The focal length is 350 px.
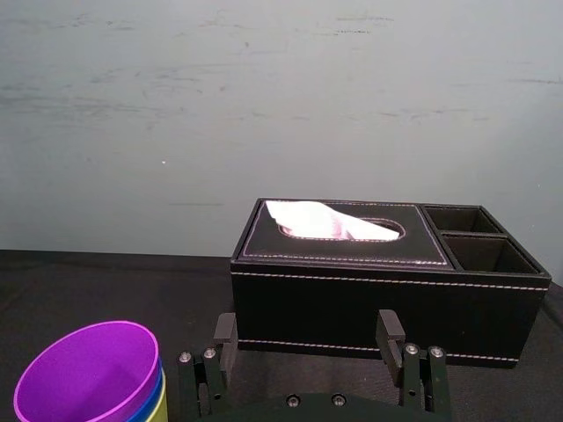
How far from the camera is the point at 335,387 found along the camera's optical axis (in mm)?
279

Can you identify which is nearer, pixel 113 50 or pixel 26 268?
pixel 26 268

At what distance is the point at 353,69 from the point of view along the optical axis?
56.8cm

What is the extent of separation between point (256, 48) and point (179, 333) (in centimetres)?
45.9

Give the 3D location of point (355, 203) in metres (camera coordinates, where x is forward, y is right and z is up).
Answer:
(0.362, 0.074, 0.014)

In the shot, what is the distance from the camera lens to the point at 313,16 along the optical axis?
53.9cm

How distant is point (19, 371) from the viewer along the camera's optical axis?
11.57 inches

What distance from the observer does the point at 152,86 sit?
2.006ft

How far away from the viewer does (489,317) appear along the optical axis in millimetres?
267

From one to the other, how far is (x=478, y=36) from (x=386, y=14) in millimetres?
148

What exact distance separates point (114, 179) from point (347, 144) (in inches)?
18.42

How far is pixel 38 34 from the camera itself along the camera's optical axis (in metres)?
0.589

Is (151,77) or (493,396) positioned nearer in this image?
(493,396)

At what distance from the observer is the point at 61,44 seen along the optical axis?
0.594 metres

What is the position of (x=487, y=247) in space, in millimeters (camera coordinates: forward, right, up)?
(306, 180, -28)

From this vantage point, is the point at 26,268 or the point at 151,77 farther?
the point at 151,77

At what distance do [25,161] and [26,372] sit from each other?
69.3 centimetres

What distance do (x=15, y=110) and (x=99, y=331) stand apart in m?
0.670

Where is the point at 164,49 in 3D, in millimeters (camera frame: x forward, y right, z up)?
(581, -203, 283)

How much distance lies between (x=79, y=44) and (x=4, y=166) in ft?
1.052

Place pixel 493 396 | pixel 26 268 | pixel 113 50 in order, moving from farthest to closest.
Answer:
pixel 113 50, pixel 26 268, pixel 493 396

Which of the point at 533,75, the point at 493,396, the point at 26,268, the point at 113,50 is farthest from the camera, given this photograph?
the point at 113,50

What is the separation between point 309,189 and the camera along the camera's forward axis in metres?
0.671
